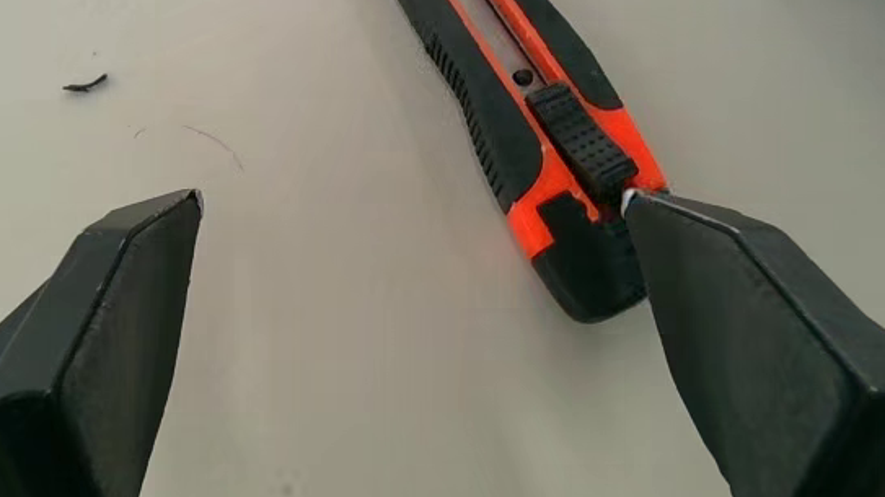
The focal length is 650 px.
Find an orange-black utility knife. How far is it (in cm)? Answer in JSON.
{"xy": [561, 149], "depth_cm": 15.0}
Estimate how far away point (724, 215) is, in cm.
8.1
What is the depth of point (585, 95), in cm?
15.5
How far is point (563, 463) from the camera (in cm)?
13.8
